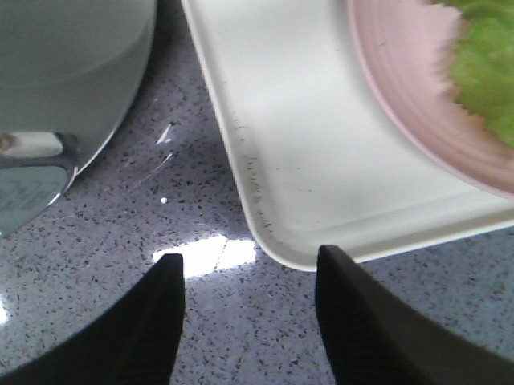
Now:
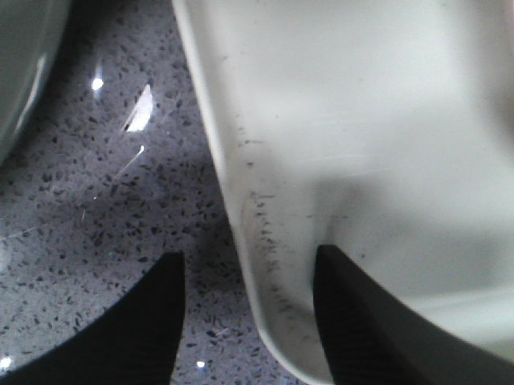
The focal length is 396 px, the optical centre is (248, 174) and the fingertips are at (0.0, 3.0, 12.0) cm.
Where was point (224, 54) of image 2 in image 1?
[225, 80]
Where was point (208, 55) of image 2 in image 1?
[216, 79]
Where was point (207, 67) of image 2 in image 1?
[216, 85]
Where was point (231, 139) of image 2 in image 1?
[231, 124]
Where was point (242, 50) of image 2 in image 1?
[235, 77]
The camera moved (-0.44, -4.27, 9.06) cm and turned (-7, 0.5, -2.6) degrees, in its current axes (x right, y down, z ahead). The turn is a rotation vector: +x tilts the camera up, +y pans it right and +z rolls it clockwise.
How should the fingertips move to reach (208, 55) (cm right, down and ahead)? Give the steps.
Same point in image 1: (216, 79)
Lens distortion: small, but there's too little parallax to triangulate reliably
Depth by eye ≈ 11.0 cm
Right of the camera = (x - centre x) * depth / focal length = (208 - 248) * 11.0 / 396 = -1.1 cm
Down from the camera = (y - centre y) * depth / focal length = (55 - 174) * 11.0 / 396 = -3.3 cm
Offset = (right, down, depth) - fingertips = (-1.1, -3.3, 11.0) - (0.0, 3.0, 12.0) = (-1.1, -6.3, -1.0) cm
Would closing now pinch that exact spot? no
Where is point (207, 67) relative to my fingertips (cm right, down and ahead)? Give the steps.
Same point in image 1: (216, 85)
Lens distortion: small
Corrected for the turn = (216, 85) rotated by (7, -0.5, 2.6) degrees = (217, 31)
Parallax in y = 31 - 67 = -36 px
Pixels from centre = 31 - 174 = -143 px
Depth = (focal length * move down - pixels from centre * move ahead) / parallax = (396 * (-4.27) - (-143) * 9.06) / (-36) = (-1690.92 - (-1295.58)) / (-36) = -395.34 / (-36) = 11.0 cm
Right of the camera = (x - centre x) * depth / focal length = (207 - 248) * 11.0 / 396 = -1.1 cm
Down from the camera = (y - centre y) * depth / focal length = (67 - 174) * 11.0 / 396 = -3.0 cm
Offset = (right, down, depth) - fingertips = (-1.1, -3.0, 11.0) - (0.0, 3.0, 12.0) = (-1.1, -6.0, -1.0) cm
Would closing now pinch that exact spot? no
